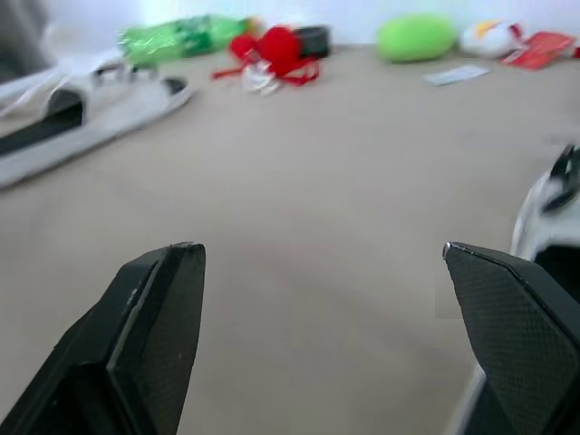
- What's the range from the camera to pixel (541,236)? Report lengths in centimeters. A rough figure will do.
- Its depth is about 17 cm.
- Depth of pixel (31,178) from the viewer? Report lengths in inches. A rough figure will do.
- Roughly 13 in.
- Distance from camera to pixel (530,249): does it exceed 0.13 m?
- Yes
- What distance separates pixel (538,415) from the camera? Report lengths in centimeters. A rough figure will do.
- It's roughly 6 cm from the lens.
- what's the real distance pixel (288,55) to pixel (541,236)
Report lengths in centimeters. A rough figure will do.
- Approximately 42 cm.
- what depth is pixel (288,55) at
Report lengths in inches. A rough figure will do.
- Approximately 20 in.
